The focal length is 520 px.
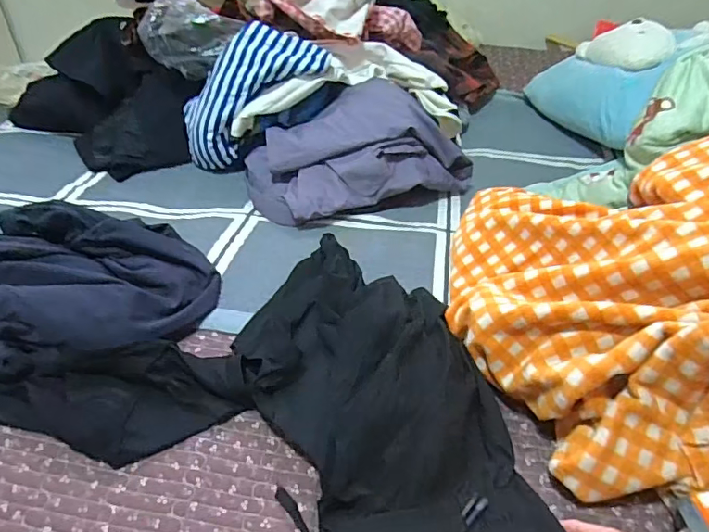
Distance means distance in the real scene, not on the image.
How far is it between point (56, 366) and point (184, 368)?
136 millimetres

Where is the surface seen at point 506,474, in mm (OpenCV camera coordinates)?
(134, 184, 456)

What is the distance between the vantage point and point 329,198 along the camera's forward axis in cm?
82.7

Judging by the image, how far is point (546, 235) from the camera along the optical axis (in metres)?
0.613

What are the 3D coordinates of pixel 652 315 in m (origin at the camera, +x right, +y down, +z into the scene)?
(0.270, 0.045, 0.467)

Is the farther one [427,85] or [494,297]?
[427,85]

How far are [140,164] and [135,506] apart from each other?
0.649 meters

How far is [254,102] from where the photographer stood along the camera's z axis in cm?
90.5

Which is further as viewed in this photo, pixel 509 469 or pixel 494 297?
pixel 494 297

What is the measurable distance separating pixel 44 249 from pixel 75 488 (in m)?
0.295

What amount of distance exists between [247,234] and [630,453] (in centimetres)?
58.7

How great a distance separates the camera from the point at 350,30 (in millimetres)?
908

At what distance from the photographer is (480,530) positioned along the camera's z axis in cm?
41.5

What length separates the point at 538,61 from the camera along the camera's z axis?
4.474ft

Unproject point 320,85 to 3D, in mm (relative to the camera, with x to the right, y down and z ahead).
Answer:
(-61, -320, 916)

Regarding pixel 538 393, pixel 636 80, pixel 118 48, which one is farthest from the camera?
pixel 118 48

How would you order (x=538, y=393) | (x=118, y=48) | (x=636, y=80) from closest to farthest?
(x=538, y=393)
(x=636, y=80)
(x=118, y=48)

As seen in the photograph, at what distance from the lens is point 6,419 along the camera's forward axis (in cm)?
53.2

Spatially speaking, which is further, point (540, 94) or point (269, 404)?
point (540, 94)

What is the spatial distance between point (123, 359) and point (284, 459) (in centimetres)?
21.3

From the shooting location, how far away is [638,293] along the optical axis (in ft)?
1.657

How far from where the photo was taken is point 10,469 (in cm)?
50.9

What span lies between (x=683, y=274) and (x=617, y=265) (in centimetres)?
5.6
